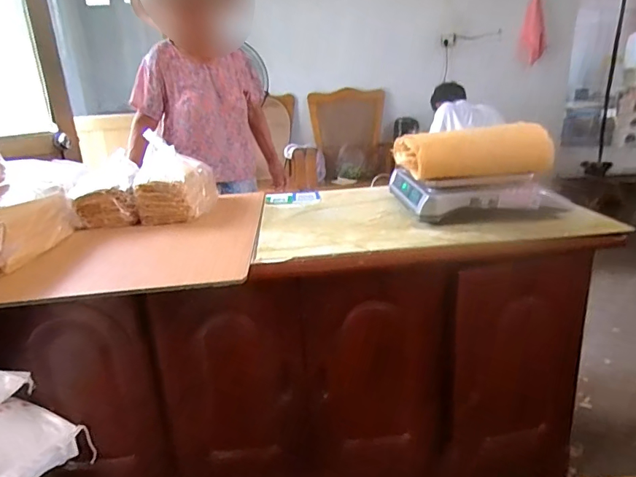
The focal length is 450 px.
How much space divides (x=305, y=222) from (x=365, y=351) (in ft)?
1.100

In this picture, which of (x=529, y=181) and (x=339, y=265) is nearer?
(x=339, y=265)

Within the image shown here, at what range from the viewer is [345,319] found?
3.243ft

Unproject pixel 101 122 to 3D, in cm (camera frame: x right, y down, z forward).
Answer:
(-125.4, -67.4, 263.4)

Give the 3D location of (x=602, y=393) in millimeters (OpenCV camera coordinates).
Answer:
(934, 508, 1489)

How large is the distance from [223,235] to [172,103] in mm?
783

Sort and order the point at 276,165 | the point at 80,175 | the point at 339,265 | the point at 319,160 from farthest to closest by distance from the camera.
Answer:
the point at 319,160 → the point at 276,165 → the point at 80,175 → the point at 339,265

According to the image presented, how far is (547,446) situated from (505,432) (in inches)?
5.12

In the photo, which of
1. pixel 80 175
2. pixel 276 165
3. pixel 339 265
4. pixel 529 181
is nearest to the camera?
pixel 339 265

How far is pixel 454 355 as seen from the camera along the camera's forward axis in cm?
98.9

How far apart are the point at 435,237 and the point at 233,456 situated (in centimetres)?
69.4

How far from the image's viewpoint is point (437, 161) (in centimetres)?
95.8

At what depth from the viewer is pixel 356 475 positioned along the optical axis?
3.717 feet

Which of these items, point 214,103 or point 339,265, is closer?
point 339,265

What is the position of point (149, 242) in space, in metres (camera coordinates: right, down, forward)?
(-0.378, 0.009, 1.018)

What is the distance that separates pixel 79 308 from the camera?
98.8 centimetres

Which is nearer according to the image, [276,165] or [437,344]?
[437,344]

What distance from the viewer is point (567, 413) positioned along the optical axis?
1.075 m

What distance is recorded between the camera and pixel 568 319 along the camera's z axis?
1021mm

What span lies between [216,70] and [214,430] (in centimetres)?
117.3

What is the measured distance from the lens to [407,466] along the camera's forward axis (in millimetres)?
1119

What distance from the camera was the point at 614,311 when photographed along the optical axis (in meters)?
1.979

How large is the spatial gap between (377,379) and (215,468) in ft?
1.450
